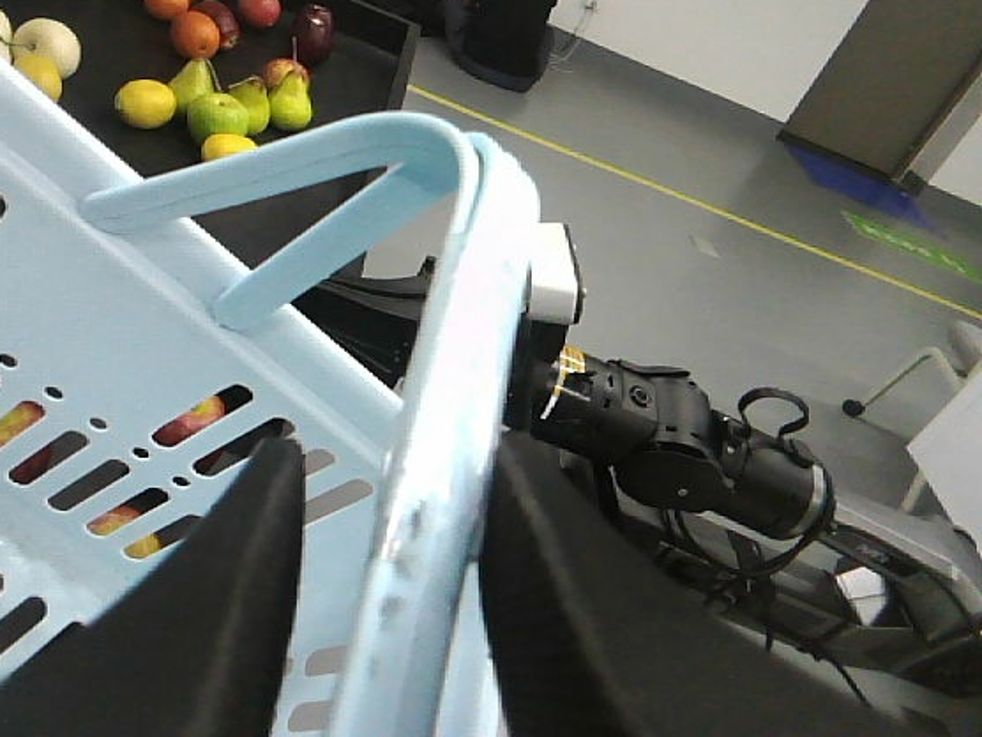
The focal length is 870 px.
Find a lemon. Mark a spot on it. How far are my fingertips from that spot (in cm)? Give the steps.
Where the fingertips would meet: at (399, 495), depth ~ 12.0 cm
Lemon: at (34, 60), depth ~ 108.3 cm
Forward = object depth - fingertip depth = 108.3 - 12.0 = 96.3 cm
Right of the fingertips ~ -44.7 cm
Down from the fingertips ~ -29.6 cm
Total distance = sqrt(forward**2 + right**2 + down**2) = sqrt(96.3**2 + (-44.7)**2 + (-29.6)**2) = 110.2 cm
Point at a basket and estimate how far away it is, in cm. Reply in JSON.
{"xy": [41, 276], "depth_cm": 23.3}
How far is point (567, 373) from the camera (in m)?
0.48
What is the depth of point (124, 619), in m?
0.07
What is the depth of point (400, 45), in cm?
178.1
